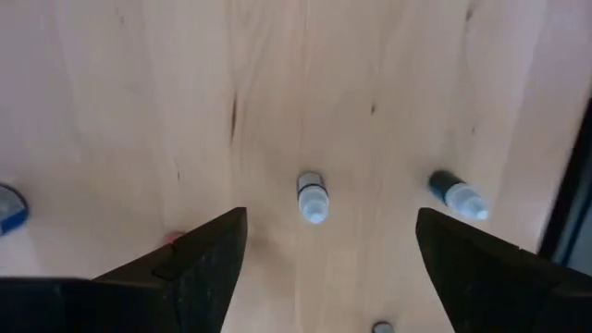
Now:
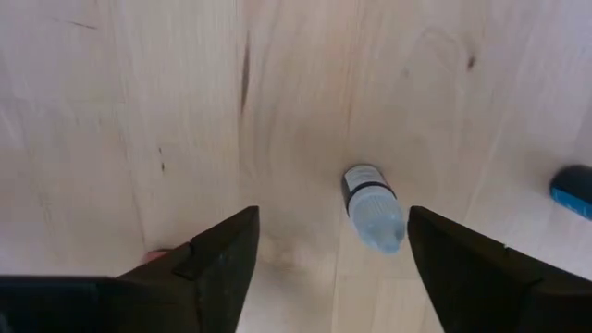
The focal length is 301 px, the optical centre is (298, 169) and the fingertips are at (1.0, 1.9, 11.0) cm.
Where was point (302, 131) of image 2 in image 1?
[271, 151]
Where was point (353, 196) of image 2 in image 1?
[302, 192]
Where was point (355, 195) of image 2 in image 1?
[302, 191]
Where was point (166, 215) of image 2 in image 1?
[179, 209]
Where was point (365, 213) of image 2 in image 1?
[308, 202]
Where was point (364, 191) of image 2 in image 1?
[308, 189]
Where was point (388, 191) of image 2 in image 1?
[322, 189]
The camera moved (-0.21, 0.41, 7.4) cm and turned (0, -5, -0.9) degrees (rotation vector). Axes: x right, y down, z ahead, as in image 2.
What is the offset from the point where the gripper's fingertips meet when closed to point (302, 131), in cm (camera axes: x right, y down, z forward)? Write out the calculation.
Same point in image 1: (271, 151)
Lens distortion: small
With the camera's turn undone = (271, 151) rotated by (0, 5, 0.9) degrees = (298, 151)
Shift in y = 151 − 131 = 20 px
Pixels from centre = 151 − 169 = -18 px
Depth = (focal length × move down − pixels from centre × move ahead) ÷ shift = (301 × 0.41 − (-18) × 7.4) ÷ 20 = (123.41 − (-133.2)) ÷ 20 = 256.61 ÷ 20 = 12.8 cm
Right of the camera = (x − centre x) × depth ÷ focal length = (302 − 298) × 12.8 ÷ 301 = 0.2 cm
Down from the camera = (y − centre y) × depth ÷ focal length = (131 − 169) × 12.8 ÷ 301 = -1.6 cm
Offset = (right, down, depth) − fingertips = (0.2, -1.6, 12.8) − (1.0, 1.9, 11.0) = (-0.8, -3.5, 1.8) cm
Is that point where the fingertips would close? no
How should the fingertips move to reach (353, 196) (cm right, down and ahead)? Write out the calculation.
Same point in image 1: (302, 192)
Lens distortion: small
With the camera's turn undone = (302, 192) rotated by (0, 5, 0.9) degrees = (328, 192)
Shift in x = 328 − 353 = -25 px
Pixels from centre = 328 − 298 = 30 px
Depth = (focal length × move right − pixels from centre × move ahead) ÷ shift = (301 × (-0.21) − 30 × 7.4) ÷ (-25) = (-63.21 − 222) ÷ (-25) = -285.21 ÷ (-25) = 11.4 cm
Right of the camera = (x − centre x) × depth ÷ focal length = (353 − 298) × 11.4 ÷ 301 = 2.1 cm
Down from the camera = (y − centre y) × depth ÷ focal length = (196 − 169) × 11.4 ÷ 301 = 1.0 cm
Offset = (right, down, depth) − fingertips = (2.1, 1.0, 11.4) − (1.0, 1.9, 11.0) = (1.1, -0.9, 0.4) cm
Is that point where the fingertips would close? maybe
